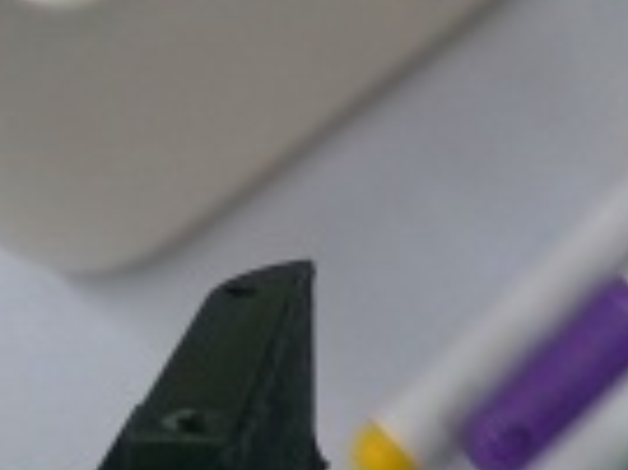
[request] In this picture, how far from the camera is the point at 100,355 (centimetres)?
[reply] 24.9 cm.
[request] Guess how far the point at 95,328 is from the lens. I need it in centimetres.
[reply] 25.3 cm.
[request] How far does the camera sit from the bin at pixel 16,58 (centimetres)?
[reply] 18.2 cm.
